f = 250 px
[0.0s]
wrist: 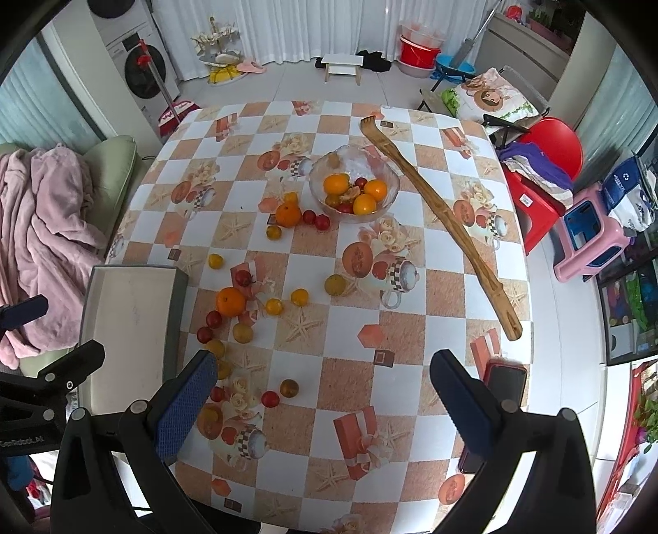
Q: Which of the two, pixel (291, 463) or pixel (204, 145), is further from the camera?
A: Pixel (204, 145)
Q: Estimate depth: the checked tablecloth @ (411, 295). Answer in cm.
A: Approximately 32.1 centimetres
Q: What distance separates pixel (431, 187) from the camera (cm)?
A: Approximately 36.7 centimetres
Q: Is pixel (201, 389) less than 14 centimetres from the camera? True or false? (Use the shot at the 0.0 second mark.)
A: True
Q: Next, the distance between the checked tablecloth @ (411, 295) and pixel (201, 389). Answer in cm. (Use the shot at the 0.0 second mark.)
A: Approximately 28.8 centimetres
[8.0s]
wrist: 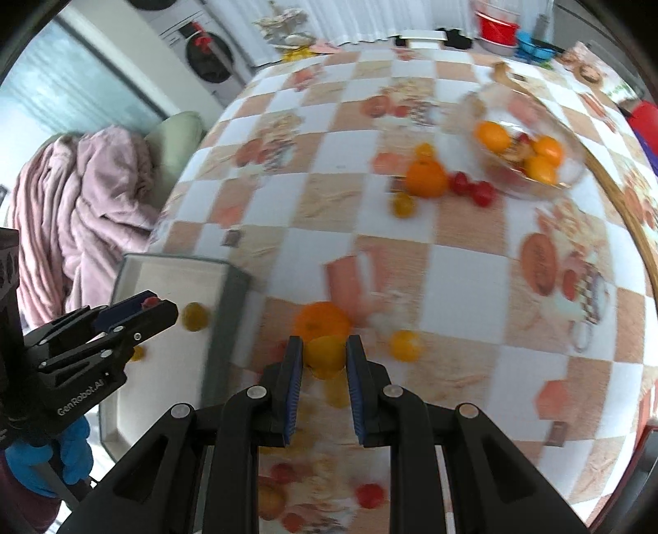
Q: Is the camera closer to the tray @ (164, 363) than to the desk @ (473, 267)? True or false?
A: False
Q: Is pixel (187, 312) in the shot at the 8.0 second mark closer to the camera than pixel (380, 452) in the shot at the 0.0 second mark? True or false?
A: True
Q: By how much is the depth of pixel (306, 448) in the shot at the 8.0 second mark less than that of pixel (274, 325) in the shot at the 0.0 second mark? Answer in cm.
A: 15.4 centimetres
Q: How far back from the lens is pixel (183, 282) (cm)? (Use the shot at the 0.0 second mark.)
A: Approximately 32.9 centimetres
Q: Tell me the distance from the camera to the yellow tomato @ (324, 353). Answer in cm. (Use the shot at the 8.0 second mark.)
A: Approximately 11.4 centimetres
